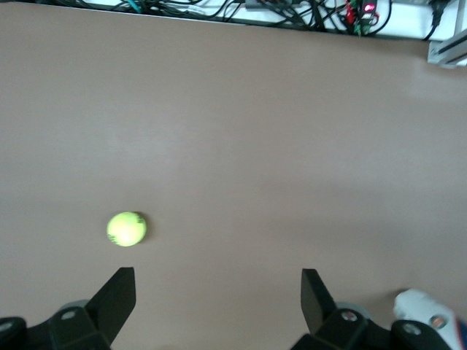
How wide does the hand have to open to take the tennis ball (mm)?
72
